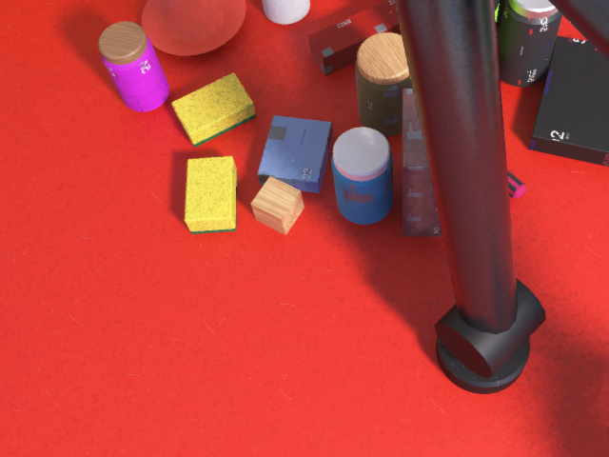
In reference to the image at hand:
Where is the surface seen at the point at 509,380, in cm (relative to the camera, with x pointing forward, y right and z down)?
(77.8, 20.6, 15.3)

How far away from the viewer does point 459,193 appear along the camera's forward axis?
54.5 cm

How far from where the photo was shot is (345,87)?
1.001m

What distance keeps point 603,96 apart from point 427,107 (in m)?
0.520

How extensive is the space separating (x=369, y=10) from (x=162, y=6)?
0.296 m

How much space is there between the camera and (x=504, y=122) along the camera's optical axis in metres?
0.952

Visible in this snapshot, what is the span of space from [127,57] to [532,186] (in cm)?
50.2

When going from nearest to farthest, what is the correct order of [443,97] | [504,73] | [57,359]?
[443,97] < [57,359] < [504,73]

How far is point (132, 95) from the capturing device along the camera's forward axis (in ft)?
3.212

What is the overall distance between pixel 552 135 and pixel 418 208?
7.85 inches

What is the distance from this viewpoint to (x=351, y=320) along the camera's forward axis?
2.814 feet

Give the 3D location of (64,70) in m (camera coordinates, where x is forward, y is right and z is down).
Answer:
(1.063, -0.330, -0.216)

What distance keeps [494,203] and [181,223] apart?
0.474m

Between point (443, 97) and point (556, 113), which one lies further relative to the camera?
point (556, 113)

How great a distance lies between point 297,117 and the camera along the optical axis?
98.8 centimetres

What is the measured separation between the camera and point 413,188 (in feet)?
2.604

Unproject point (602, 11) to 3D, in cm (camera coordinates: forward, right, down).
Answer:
(32.8, 12.7, -9.2)

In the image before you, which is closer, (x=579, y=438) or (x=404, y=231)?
(x=579, y=438)

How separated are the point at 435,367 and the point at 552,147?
0.300 meters

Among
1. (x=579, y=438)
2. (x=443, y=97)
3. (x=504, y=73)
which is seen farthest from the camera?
(x=504, y=73)

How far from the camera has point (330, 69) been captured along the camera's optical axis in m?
1.005

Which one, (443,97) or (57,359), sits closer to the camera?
(443,97)

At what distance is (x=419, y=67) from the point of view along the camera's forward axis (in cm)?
46.1
